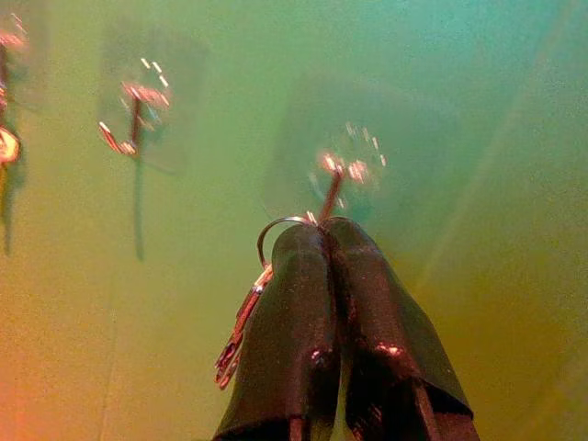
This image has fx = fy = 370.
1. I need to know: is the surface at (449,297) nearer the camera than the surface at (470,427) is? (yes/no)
No
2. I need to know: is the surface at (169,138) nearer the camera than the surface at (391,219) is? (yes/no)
No
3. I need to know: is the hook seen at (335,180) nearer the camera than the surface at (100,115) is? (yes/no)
Yes
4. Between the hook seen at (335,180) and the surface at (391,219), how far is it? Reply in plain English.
A straight line from the surface at (391,219) to the hook seen at (335,180) would be 2.5 centimeters long.
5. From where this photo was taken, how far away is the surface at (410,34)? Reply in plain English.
The distance between the lens and the surface at (410,34) is 11.8 centimeters.
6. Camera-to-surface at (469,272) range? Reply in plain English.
In this image, the depth of the surface at (469,272) is roughly 12.8 centimeters.
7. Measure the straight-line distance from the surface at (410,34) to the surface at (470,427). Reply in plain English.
The distance of the surface at (410,34) from the surface at (470,427) is about 10.9 centimeters.
